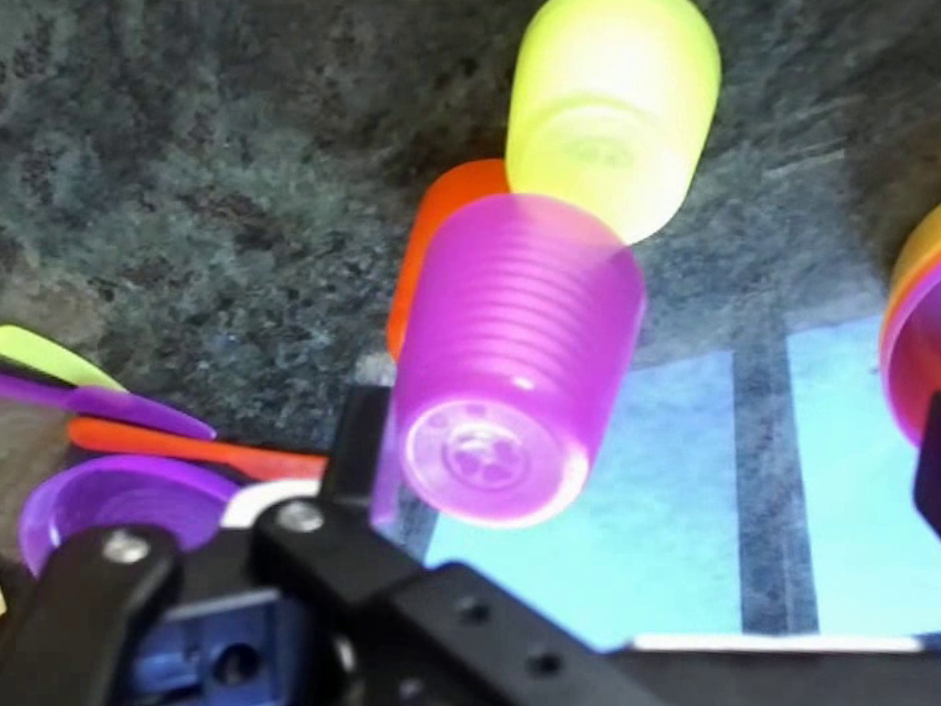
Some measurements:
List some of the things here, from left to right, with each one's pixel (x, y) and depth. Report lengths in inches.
- orange plastic knife: [88, 433], 21.0 in
- purple plastic cup: [187, 500], 21.6 in
- orange plastic cup: [465, 184], 15.1 in
- purple plastic cup: [526, 312], 10.5 in

